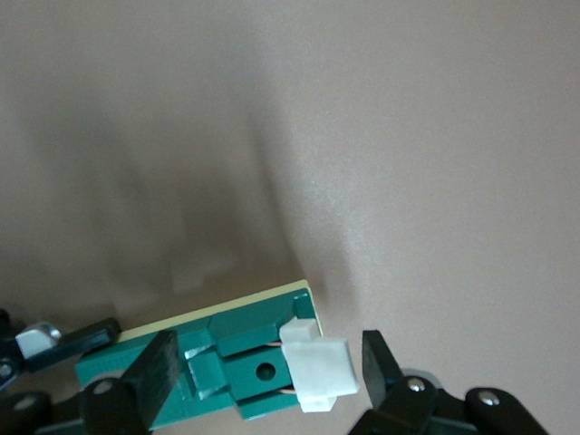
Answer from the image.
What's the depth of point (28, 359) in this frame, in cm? approx. 16.3 cm
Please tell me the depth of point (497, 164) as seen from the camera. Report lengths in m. approx. 0.201 m
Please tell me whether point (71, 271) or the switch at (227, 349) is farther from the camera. point (71, 271)
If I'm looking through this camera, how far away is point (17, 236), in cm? approx. 18.5 cm
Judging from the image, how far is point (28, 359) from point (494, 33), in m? approx. 0.292 m
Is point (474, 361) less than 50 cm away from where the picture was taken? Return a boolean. true
